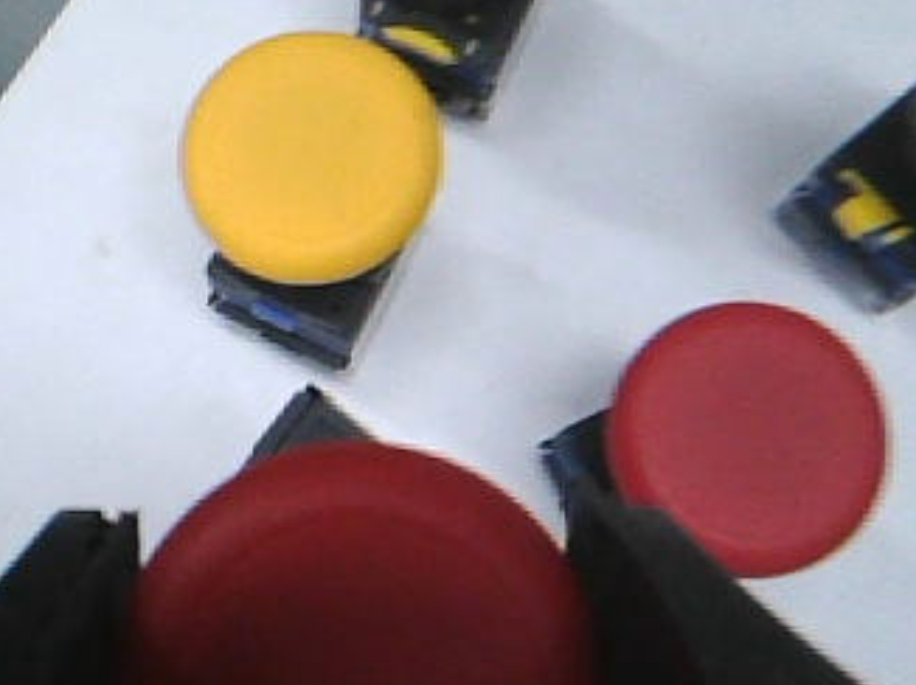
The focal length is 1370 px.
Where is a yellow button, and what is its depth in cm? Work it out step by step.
Location: (310, 138)
Endpoints: (184, 158), (442, 158)
Apparent size = 442 - 184 = 258 px
Actual size ≈ 3.8 cm
Distance from the camera = focal length × actual size / apparent size = 1370 × 3.8 / 258 = 20.2 cm
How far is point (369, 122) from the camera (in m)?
0.200
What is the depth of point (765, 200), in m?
0.274
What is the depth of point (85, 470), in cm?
26.6
